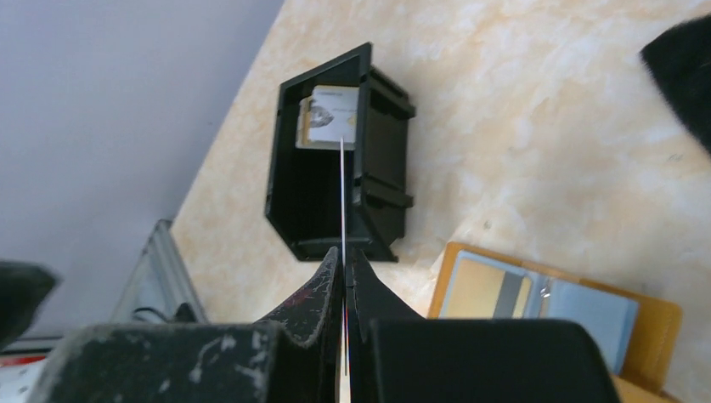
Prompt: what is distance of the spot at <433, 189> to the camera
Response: Close to 32.6 cm.

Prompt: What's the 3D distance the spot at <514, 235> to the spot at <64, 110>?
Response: approx 60.7 cm

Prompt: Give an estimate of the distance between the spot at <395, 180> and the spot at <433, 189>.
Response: Roughly 3.5 cm in a straight line.

